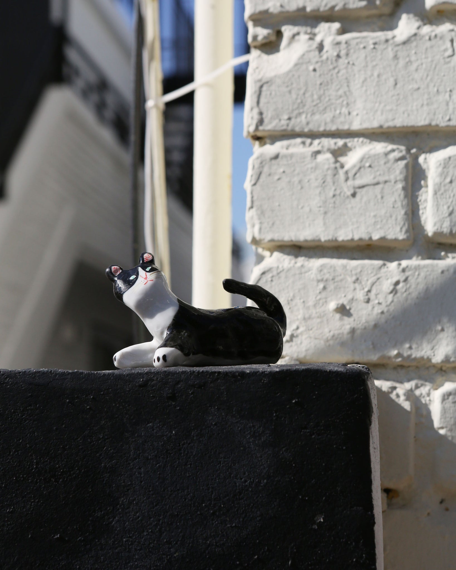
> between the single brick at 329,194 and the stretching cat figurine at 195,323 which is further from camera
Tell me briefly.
The single brick, by depth.
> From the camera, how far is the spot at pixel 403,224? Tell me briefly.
It's 58.2cm away.
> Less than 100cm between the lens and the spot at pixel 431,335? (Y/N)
Y
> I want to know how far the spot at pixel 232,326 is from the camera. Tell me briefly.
About 50.5cm from the camera.
